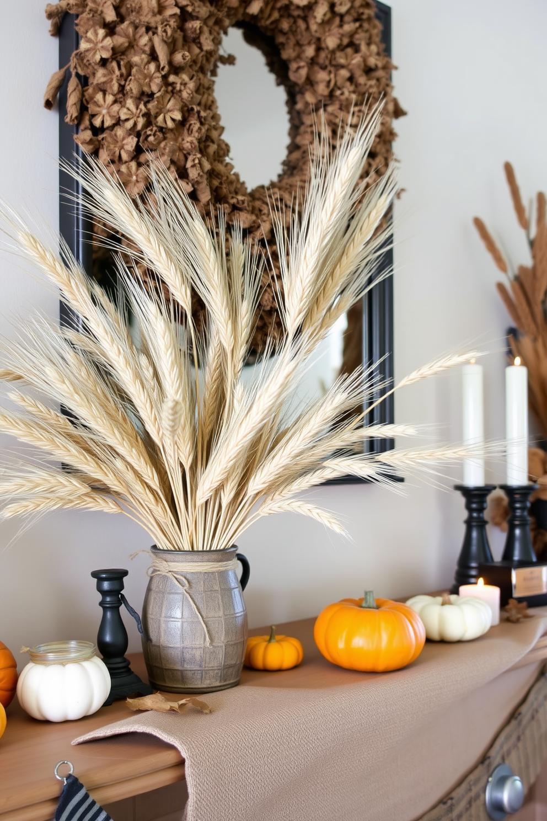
Say the depth of the white pillar candle located at <516, 424>.
Roughly 2.13 meters.
Is the spot at pixel <499, 699> nearer the camera than the rustic gray vase located at <194, 620>, or is it the reverse?
The nearer one is the rustic gray vase located at <194, 620>.
For the spot at pixel <519, 155> and the orange pumpkin located at <369, 634>, which is farther from the camera?
That's the spot at pixel <519, 155>.
what depth is the black candlestick holder located at <116, 636> at
1.48 meters, roughly.
Is the spot at pixel <95, 539> in front of the spot at pixel <542, 310>, as seen from the camera? (Y/N)
Y
How far would I have to move to get from the orange pumpkin located at <369, 634> to the black candlestick holder located at <116, 636> in a straight line?
Roughly 0.36 meters in a straight line.
How far is the rustic gray vase located at <194, 620> from the white pillar candle located at <516, 424>?
Around 0.91 meters.
